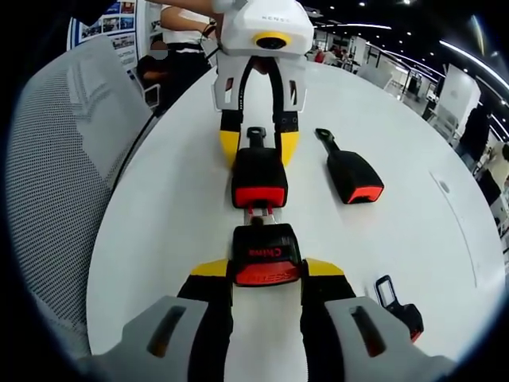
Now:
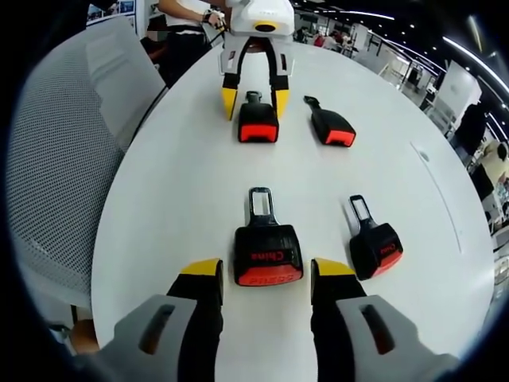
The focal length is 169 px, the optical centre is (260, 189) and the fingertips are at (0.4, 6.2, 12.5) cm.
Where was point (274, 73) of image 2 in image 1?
[280, 108]
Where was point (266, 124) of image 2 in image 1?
[272, 186]
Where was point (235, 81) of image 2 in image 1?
[238, 120]
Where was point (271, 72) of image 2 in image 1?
[276, 105]
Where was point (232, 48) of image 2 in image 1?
[229, 74]
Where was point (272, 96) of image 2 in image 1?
[276, 138]
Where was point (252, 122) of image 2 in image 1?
[253, 183]
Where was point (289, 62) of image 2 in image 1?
[301, 93]
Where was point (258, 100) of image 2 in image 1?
[261, 141]
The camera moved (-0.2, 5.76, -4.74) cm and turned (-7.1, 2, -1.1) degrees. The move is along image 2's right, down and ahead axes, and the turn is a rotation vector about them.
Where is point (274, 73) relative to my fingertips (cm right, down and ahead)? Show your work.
Same point in image 1: (280, 108)
Lens distortion: too large to triangulate
Estimated depth ≈ 20.0 cm
Right of the camera ≈ 2.1 cm
Down from the camera ≈ -16.6 cm
From the fingertips = (right, down, depth) - fingertips = (2.1, -16.6, 20.0) - (0.4, 6.2, 12.5) = (1.7, -22.8, 7.5) cm
Would the fingertips close on that exact spot? no
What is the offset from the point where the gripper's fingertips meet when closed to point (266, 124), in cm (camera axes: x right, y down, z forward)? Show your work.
Same point in image 1: (272, 186)
Lens distortion: too large to triangulate
Estimated depth ≈ 19.3 cm
Right of the camera ≈ 0.8 cm
Down from the camera ≈ -7.8 cm
From the fingertips = (right, down, depth) - fingertips = (0.8, -7.8, 19.3) - (0.4, 6.2, 12.5) = (0.4, -14.0, 6.8) cm
Would the fingertips close on that exact spot? no
